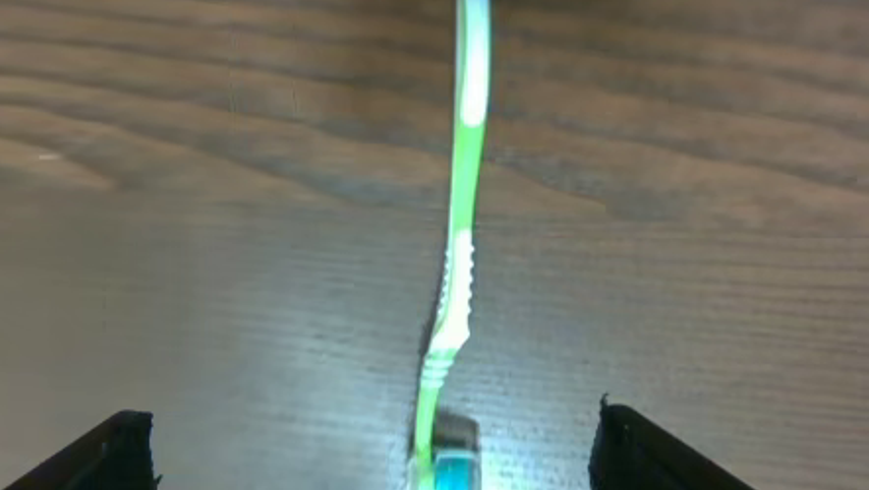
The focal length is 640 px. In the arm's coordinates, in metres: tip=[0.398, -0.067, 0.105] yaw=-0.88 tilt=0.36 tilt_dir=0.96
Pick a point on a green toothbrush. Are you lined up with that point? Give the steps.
Green toothbrush: at (443, 467)
Going straight down, the gripper lands at: (390, 281)
Error right in the picture ≈ 0.018 m
Error up in the picture ≈ -0.059 m
Picture right, in the arm's axes = (cos(yaw), sin(yaw)) = (cos(-0.88), sin(-0.88)) = (0.637, -0.771)
Picture up, in the arm's axes = (-sin(yaw), cos(yaw)) = (0.771, 0.637)
Move = error right × picture right + error up × picture up = 0.018 × (0.637, -0.771) + (-0.059) × (0.771, 0.637) = (-0.034, -0.051) m
Goal = tip + move = (0.398, -0.067) + (-0.034, -0.051) = (0.364, -0.118) m
Distance to move = √((-0.034)² + (-0.051)²) = 0.061 m
Lined up (within 0.02 m)? 0.061 ≥ 0.02, so no
